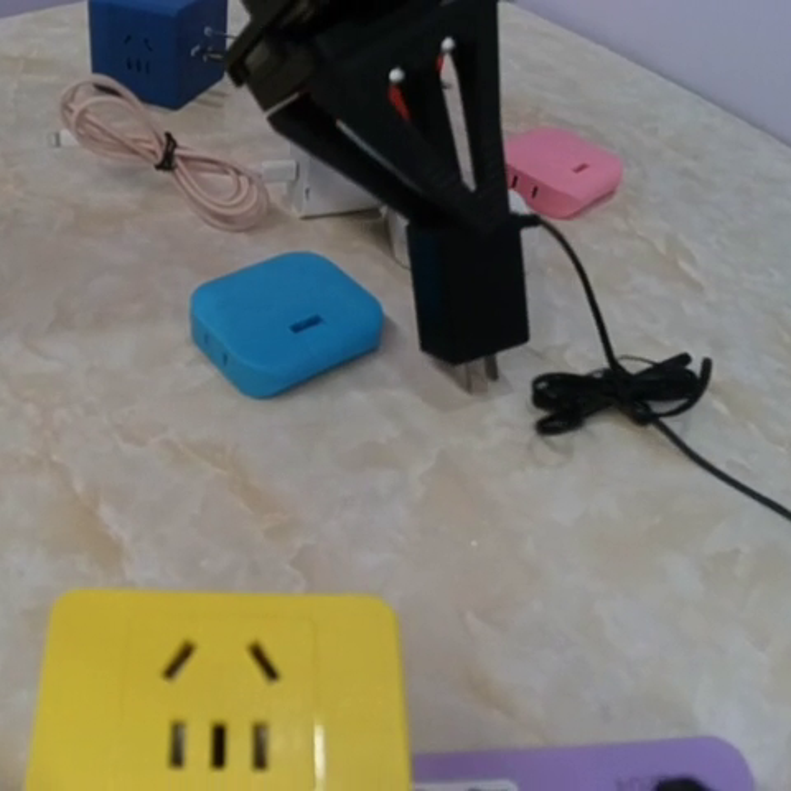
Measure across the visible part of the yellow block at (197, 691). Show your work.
Actual size ≈ 5.7 cm
Edge pixels: (42, 691), (402, 691)
Size in the image = 402 - 42 = 360 px
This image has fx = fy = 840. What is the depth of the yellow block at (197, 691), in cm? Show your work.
Depth = focal length × actual size / size in the image = 840 × 5.7 / 360 = 13.3 cm
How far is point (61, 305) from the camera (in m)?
0.34
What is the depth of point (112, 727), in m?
0.12
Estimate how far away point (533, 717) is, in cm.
22.2
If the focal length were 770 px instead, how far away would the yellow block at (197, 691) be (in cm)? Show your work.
Depth = focal length × actual size / size in the image = 770 × 5.7 / 360 = 12.2 cm
